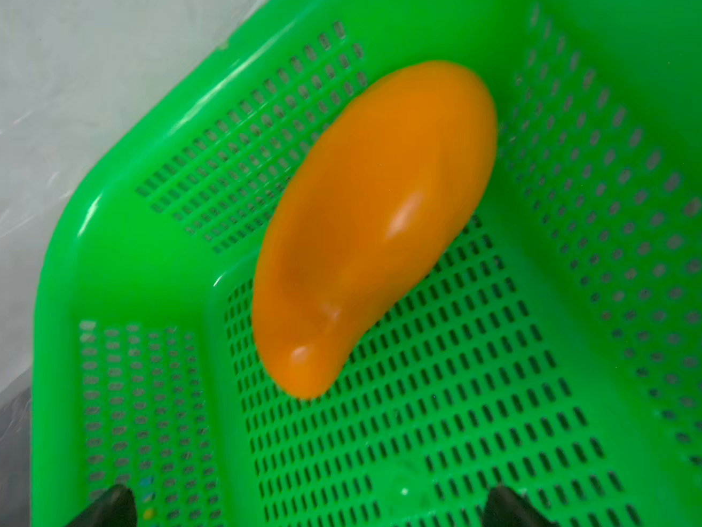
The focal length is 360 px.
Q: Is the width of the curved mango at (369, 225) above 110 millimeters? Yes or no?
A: no
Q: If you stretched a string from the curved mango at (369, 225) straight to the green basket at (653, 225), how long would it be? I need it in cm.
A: 8.8 centimeters
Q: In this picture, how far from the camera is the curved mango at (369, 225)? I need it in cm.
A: 13.7 centimeters
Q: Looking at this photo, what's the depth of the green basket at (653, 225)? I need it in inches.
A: 4.3 inches
